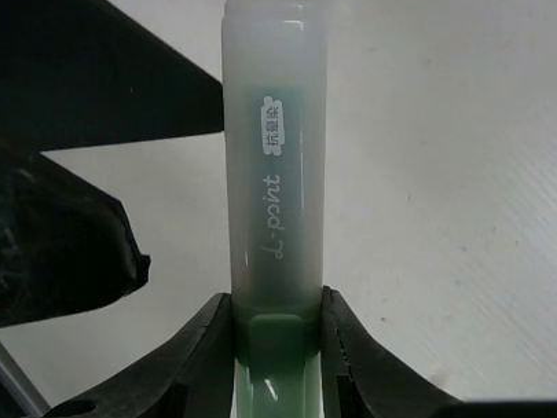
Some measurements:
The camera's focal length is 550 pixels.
Q1. What distance is pixel 145,110 from the camera at? Reply in plain English.
A1. From the viewpoint of this photo, pixel 145,110 is 0.160 m away.

Q2. Distance of pixel 91,18 from the lens? Reply in plain English.
A2. The z-distance from the camera to pixel 91,18 is 0.150 m.

Q3. Depth to pixel 267,22, please. Reply in plain English.
A3. In camera coordinates, pixel 267,22 has a depth of 0.118 m.

Q4. Say the depth of pixel 339,116. Reply in plain English.
A4. From the viewpoint of this photo, pixel 339,116 is 0.337 m away.

Q5. Looking at this photo, what's the depth of pixel 508,216? Reply in plain English.
A5. From the lens, pixel 508,216 is about 0.307 m away.

